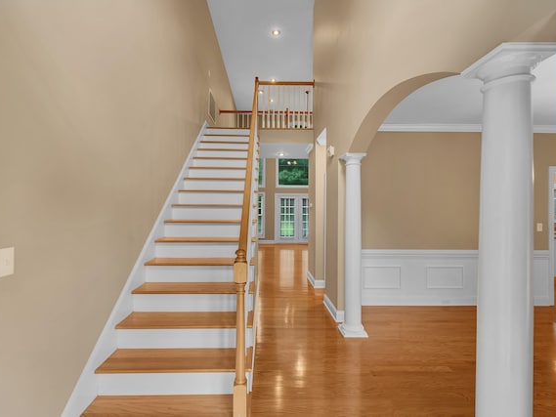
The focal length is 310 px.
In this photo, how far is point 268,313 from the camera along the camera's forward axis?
4.25 metres

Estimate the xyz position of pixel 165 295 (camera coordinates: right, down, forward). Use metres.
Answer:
(-0.93, 0.72, 2.55)

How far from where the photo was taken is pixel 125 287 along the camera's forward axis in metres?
2.47

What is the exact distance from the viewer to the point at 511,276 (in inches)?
57.5

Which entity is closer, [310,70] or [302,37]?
[302,37]

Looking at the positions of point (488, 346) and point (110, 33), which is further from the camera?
point (110, 33)

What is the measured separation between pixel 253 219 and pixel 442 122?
3163mm

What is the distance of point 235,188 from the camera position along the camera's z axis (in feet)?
13.8

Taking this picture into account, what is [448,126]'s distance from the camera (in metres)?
4.76

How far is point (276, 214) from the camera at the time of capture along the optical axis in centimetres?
1307

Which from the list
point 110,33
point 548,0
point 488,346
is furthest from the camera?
point 110,33

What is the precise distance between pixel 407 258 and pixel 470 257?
931 mm

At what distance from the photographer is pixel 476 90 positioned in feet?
10.9

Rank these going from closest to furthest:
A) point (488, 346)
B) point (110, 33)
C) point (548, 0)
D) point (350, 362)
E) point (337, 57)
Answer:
point (548, 0), point (488, 346), point (110, 33), point (350, 362), point (337, 57)

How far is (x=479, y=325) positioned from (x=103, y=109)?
263 centimetres

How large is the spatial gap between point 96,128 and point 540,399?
383cm

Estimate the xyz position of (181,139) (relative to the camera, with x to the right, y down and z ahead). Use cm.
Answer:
(-132, -94, 422)

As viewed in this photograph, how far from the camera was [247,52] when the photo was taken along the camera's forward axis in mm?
7698

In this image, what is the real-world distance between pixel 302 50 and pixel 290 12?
1.49 metres

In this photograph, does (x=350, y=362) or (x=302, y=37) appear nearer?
(x=350, y=362)

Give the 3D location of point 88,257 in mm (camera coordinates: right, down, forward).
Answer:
(-1226, 315, 1985)

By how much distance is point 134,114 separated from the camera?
2686 mm

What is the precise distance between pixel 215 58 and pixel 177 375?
6.57m
